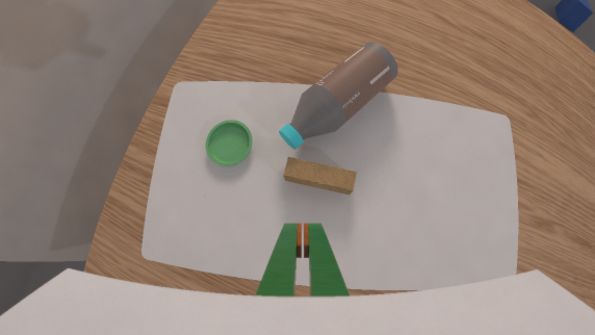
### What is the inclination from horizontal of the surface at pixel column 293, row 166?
Approximately 0 degrees

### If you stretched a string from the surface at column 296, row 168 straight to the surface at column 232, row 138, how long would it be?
Approximately 0.104 m

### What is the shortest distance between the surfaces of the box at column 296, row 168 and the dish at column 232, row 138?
Approximately 0.053 m

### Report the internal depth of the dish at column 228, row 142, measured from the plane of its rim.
Approximately 0.008 m

